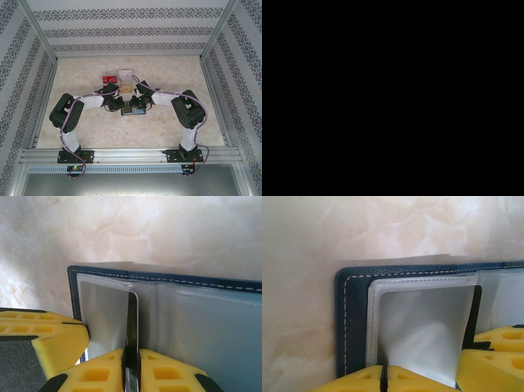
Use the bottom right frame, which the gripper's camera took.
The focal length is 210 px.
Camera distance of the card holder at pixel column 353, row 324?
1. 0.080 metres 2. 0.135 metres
1. 0.080 metres
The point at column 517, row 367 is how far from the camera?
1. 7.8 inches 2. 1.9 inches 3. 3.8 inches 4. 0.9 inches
3. 3.8 inches
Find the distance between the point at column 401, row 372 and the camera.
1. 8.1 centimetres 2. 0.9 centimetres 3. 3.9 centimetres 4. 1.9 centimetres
1. 8.1 centimetres
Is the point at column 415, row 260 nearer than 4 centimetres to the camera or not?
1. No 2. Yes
1. No
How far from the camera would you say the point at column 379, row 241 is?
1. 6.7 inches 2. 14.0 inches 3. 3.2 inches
3. 3.2 inches
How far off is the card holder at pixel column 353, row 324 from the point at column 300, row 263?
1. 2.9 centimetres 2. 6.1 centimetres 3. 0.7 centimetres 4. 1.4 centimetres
1. 2.9 centimetres
